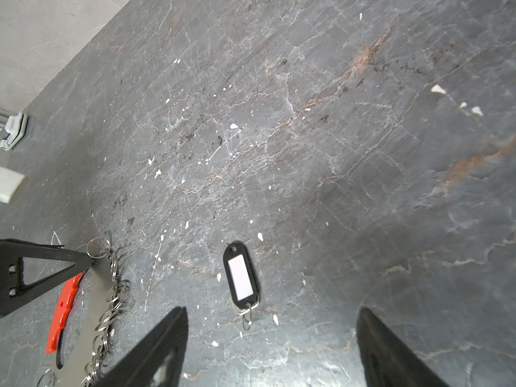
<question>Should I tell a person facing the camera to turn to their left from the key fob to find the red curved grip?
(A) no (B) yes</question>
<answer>A</answer>
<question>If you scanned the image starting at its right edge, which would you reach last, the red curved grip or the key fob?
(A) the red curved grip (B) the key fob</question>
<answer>A</answer>
